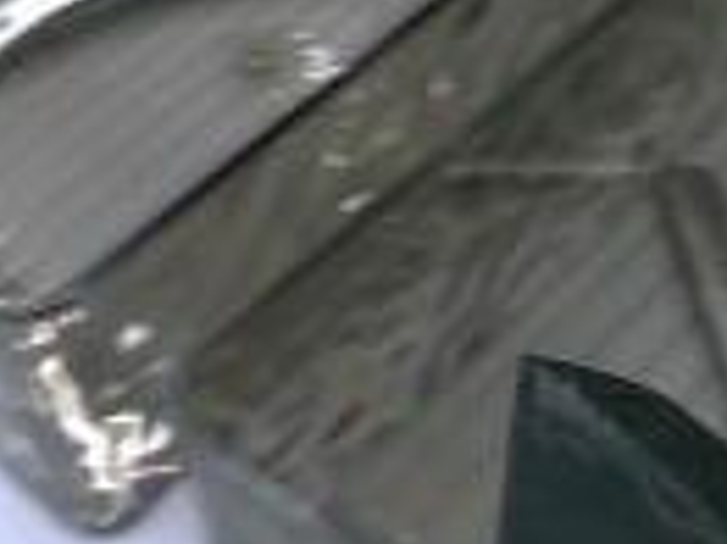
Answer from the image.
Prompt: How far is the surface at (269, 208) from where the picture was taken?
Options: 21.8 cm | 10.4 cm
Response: 21.8 cm

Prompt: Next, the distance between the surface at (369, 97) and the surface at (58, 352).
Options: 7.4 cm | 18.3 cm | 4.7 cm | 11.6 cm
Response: 7.4 cm

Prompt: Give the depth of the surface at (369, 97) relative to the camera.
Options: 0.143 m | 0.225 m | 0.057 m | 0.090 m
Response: 0.225 m

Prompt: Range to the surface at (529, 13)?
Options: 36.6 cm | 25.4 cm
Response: 25.4 cm

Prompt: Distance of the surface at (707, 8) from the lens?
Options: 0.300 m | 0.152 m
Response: 0.300 m

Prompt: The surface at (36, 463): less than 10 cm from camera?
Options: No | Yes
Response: No

